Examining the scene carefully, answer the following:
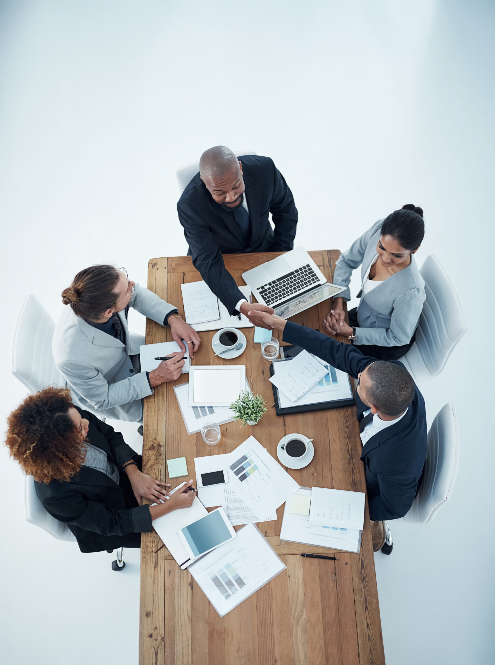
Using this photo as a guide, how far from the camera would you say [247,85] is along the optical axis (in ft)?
13.6

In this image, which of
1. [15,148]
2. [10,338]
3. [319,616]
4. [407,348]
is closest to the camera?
[319,616]

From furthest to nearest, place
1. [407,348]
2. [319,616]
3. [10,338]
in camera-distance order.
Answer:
[10,338] > [407,348] > [319,616]

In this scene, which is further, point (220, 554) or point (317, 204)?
point (317, 204)

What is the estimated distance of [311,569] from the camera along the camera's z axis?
5.14 ft

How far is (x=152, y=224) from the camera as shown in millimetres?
3627

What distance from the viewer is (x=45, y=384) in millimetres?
2102

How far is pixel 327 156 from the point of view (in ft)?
12.5

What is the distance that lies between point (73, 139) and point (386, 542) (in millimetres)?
4022

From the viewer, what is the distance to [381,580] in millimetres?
2357

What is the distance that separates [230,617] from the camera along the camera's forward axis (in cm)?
151

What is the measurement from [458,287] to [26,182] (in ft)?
11.9

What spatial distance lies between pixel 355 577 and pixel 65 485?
1092 millimetres

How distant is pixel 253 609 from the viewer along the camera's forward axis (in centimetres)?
152

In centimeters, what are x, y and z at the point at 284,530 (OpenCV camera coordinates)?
(14, 73, 162)

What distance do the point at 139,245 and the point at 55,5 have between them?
316 cm

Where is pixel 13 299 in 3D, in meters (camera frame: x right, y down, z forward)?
(-1.78, -0.25, 3.36)

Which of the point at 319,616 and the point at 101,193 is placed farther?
the point at 101,193

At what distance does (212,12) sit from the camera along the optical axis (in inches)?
175

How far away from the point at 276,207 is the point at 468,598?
2.28 m

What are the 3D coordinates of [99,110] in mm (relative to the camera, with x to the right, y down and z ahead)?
(-1369, -2059, 4086)

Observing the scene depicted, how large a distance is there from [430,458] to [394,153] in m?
2.89

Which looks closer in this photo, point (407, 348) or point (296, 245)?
point (407, 348)
